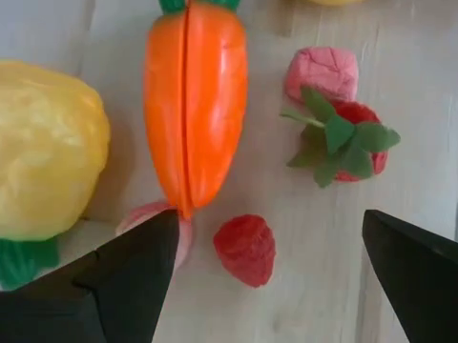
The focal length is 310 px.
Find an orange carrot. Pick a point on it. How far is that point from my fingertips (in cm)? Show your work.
Where the fingertips would meet: pixel (280, 224), depth ≈ 10.9 cm
Orange carrot: pixel (193, 106), depth ≈ 9.5 cm
Forward = object depth - fingertip depth = 9.5 - 10.9 = -1.4 cm
Right of the fingertips ≈ -2.8 cm
Down from the fingertips ≈ -3.8 cm
Distance = sqrt(forward^2 + right^2 + down^2) = sqrt((-1.4)^2 + (-2.8)^2 + (-3.8)^2) = 4.9 cm
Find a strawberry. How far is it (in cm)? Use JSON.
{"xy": [343, 143], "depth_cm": 10.9}
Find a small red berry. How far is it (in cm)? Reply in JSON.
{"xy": [244, 250], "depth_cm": 11.5}
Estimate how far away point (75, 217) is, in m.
0.10
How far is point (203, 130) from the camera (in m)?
0.10
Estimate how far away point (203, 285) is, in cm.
12.8
